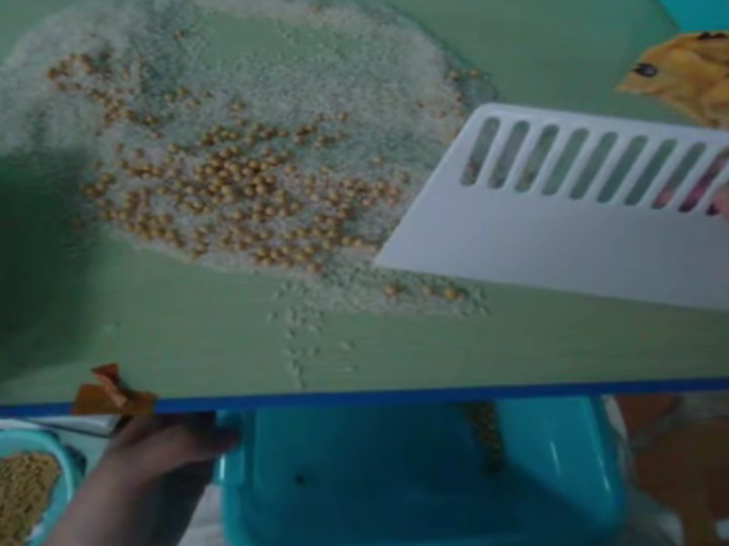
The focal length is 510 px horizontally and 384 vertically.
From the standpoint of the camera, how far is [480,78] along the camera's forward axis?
0.311 m

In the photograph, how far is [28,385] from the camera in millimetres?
235

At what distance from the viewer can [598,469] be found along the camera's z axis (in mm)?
298

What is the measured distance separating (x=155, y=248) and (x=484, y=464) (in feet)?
0.915

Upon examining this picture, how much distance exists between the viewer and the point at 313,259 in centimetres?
25.7

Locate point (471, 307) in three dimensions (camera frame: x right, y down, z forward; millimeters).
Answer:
(51, 20, 265)

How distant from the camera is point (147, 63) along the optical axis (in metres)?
0.278

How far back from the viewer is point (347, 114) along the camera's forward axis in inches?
11.30

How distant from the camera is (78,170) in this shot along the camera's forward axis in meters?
0.257

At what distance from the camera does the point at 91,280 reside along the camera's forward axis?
0.249m

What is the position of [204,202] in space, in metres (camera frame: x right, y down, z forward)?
(-0.083, -0.048, 0.253)

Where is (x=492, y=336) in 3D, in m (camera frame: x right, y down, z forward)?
(0.060, 0.037, 0.265)

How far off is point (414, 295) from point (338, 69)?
0.198 m

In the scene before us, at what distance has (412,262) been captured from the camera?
253mm

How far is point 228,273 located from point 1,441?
2.385 feet
